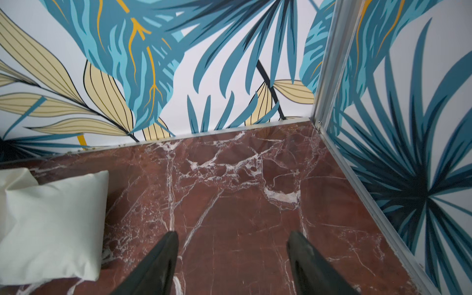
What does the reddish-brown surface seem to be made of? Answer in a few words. Marble or a marble-look material
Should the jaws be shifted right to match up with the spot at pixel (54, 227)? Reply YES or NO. NO
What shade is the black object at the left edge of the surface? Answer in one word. White
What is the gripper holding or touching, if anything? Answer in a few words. Nothing, it looks empty
